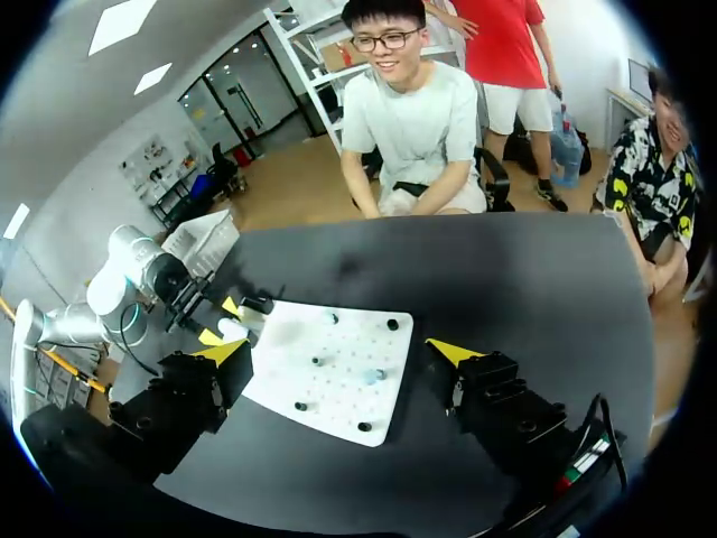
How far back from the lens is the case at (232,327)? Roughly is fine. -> about 30 cm
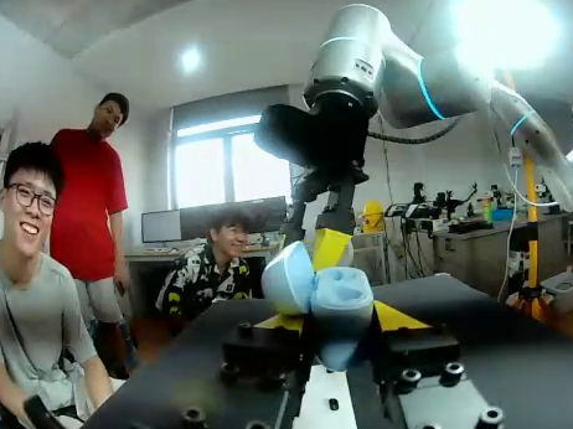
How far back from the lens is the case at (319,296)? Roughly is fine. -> about 9 cm
